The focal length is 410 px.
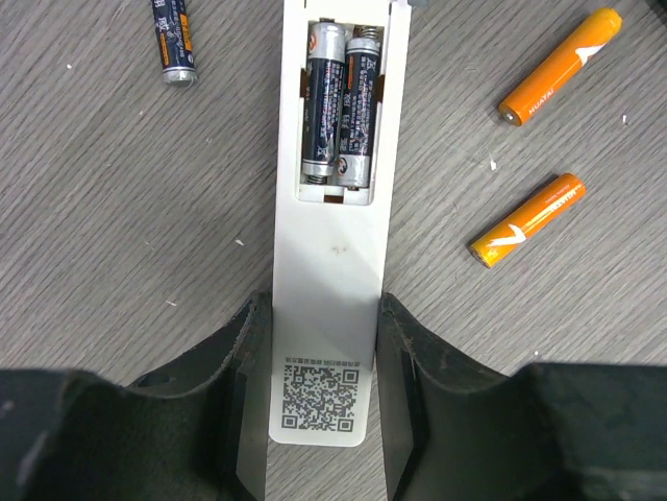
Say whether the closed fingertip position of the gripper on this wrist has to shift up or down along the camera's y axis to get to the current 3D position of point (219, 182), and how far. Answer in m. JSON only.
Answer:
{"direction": "up", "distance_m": 0.043}

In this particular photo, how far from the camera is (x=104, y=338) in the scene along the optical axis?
15.0cm

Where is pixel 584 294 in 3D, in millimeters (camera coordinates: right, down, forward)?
(98, 16, 159)

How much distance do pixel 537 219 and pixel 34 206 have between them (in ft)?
0.57

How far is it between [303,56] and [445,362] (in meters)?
0.09

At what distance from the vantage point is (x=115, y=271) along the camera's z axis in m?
0.15

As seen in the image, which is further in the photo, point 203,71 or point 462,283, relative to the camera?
point 462,283

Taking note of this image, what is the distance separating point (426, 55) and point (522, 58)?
0.03 meters

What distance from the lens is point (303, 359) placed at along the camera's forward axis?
13.4 centimetres

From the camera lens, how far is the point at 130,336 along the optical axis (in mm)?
151

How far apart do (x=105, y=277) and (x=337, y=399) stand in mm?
93

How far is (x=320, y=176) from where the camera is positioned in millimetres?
126

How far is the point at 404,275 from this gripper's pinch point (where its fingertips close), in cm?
3.1

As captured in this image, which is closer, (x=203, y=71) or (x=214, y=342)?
(x=214, y=342)

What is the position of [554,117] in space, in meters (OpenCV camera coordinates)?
(0.078, -0.048, 0.144)

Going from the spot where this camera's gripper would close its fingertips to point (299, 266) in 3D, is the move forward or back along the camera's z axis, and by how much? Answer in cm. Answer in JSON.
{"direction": "back", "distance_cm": 2.1}

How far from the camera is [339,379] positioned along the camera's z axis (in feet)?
0.44

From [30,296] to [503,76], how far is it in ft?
0.60

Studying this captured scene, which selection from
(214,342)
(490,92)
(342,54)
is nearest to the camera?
(214,342)

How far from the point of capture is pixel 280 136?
0.399 ft

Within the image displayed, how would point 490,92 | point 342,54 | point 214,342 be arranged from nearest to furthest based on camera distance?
point 214,342 < point 342,54 < point 490,92

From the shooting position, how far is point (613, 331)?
16.3 centimetres

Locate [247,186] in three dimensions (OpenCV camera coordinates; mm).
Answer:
(-30, -23, 142)

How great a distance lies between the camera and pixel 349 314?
0.13 metres

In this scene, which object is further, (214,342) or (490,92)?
(490,92)

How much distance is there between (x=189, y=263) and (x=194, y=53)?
7.0 centimetres

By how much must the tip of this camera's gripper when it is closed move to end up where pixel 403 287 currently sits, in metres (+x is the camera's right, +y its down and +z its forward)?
(0.029, -0.005, 0.004)
